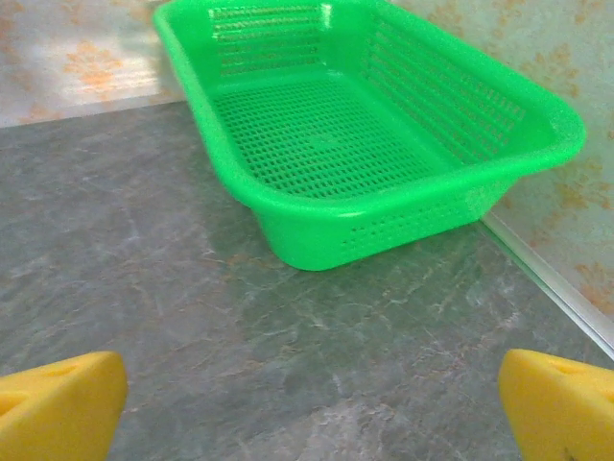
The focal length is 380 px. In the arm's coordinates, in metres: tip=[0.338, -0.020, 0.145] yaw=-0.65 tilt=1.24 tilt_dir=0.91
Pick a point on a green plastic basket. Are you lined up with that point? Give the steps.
Green plastic basket: pixel (384, 206)
Where the gripper would land if lowered vertically: below the picture
Error right in the picture: about 0.038 m
Error up in the picture: about 0.103 m
Picture right, in the arm's axes = (cos(yaw), sin(yaw)) = (cos(-0.65), sin(-0.65)) = (0.796, -0.605)
Picture up, in the arm's axes = (-sin(yaw), cos(yaw)) = (0.605, 0.796)
Move = error right * picture right + error up * picture up = 0.038 * (0.796, -0.605) + 0.103 * (0.605, 0.796) = (0.093, 0.059) m
Target = tip + move = (0.338, -0.020) + (0.093, 0.059) = (0.431, 0.039) m
Distance to move = sqrt(0.093^2 + 0.059^2) = 0.110 m
Lined up (within 0.02 m)? 0.110 >= 0.02, so no
